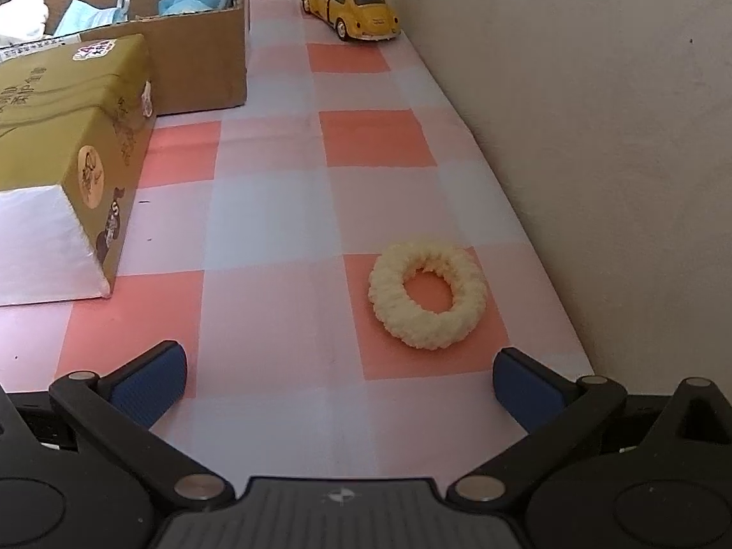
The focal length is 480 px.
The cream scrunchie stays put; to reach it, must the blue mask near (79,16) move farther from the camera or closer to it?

Closer

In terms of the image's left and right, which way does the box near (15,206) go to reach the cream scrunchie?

Right

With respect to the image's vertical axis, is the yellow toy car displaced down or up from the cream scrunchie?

Up

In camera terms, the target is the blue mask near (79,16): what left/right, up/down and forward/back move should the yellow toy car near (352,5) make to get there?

18.6 cm to the left / 3.0 cm down / 7.6 cm back

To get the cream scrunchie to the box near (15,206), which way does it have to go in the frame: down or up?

Up

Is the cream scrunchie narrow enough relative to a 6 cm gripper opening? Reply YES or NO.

YES

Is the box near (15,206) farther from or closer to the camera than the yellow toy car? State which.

Closer

